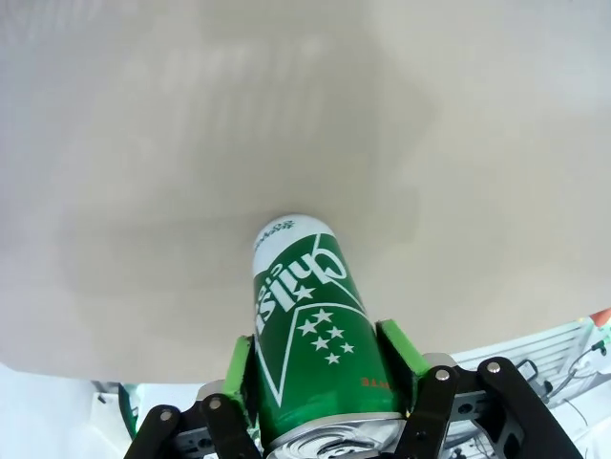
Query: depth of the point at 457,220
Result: 204mm.
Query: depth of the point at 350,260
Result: 207mm.
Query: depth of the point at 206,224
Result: 183mm.
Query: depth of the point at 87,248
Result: 179mm.
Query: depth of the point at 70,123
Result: 143mm.
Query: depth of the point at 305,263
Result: 145mm.
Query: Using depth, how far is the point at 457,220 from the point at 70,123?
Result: That's roughly 231mm.
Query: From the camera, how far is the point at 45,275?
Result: Close to 184mm.
